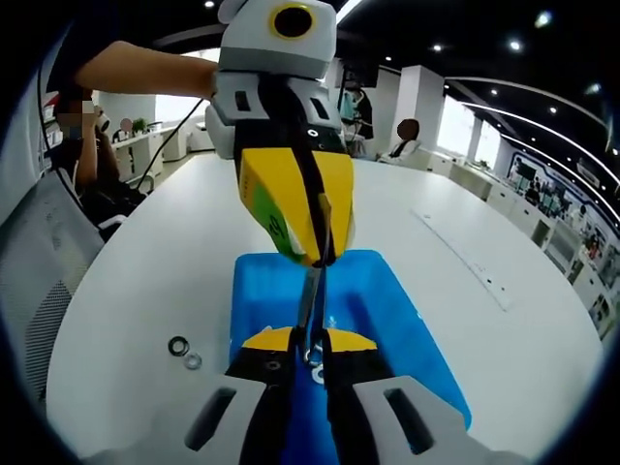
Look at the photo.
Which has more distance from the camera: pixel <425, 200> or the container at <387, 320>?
pixel <425, 200>

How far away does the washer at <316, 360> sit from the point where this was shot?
roughly 13.5 centimeters

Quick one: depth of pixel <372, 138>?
roughly 231.3 centimeters

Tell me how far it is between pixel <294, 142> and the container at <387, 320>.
roughly 14.6 centimeters

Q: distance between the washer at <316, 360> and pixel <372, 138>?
roughly 267.3 centimeters

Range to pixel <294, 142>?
roughly 9.6 centimeters

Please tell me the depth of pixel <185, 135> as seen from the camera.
roughly 331.3 centimeters

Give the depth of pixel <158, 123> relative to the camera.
roughly 283.4 centimeters

